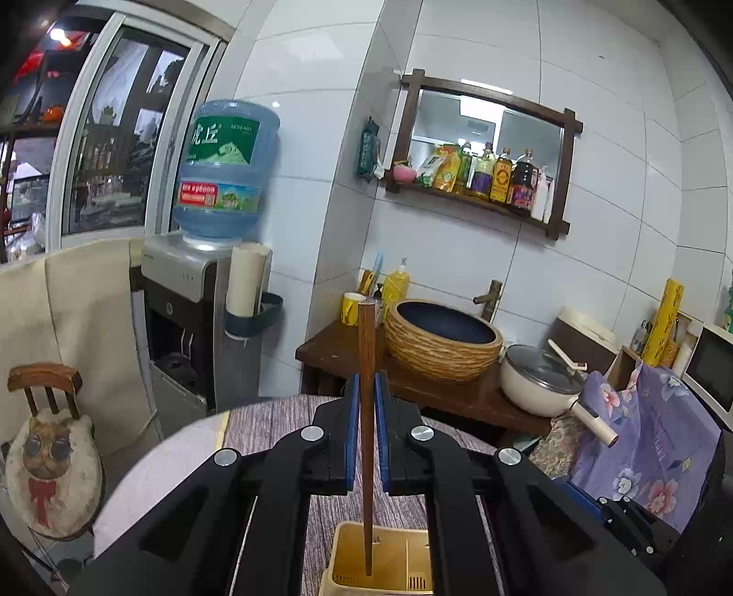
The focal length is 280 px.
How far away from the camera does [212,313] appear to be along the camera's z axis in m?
0.631

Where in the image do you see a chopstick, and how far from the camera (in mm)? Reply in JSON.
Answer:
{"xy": [367, 413], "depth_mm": 114}

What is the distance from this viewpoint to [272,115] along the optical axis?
0.599 meters

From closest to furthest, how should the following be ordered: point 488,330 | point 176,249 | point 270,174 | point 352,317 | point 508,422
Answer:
point 176,249 < point 508,422 < point 270,174 < point 488,330 < point 352,317

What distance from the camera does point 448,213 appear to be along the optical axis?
3.342 ft

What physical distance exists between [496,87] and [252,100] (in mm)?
962

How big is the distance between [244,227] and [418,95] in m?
0.861

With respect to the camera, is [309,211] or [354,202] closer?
[309,211]

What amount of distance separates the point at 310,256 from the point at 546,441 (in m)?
0.891

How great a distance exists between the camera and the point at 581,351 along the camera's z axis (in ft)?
2.426

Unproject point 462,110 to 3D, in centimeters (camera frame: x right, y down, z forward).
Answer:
(38.2, -79.7, 88.3)

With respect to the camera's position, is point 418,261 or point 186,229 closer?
point 186,229

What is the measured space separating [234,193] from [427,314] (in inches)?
29.69

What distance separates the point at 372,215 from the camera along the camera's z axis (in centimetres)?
110.5

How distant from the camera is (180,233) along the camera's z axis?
2.423 ft

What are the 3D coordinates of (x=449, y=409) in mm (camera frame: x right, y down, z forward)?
(220, 271, 696)

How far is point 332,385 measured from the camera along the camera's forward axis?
824 millimetres

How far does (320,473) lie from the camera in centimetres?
6.6
